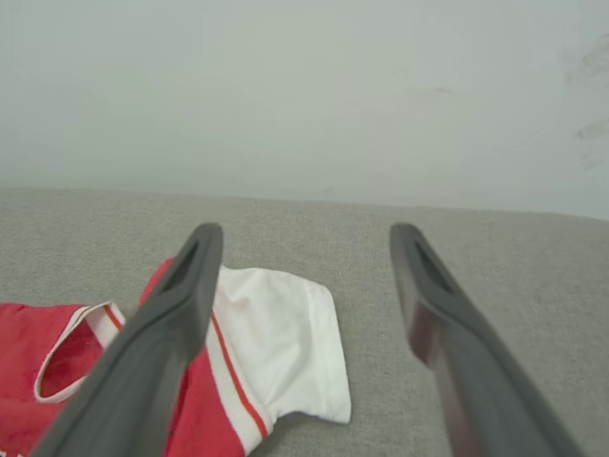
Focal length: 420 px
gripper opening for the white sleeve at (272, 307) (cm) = 7
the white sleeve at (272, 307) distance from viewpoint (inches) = 11
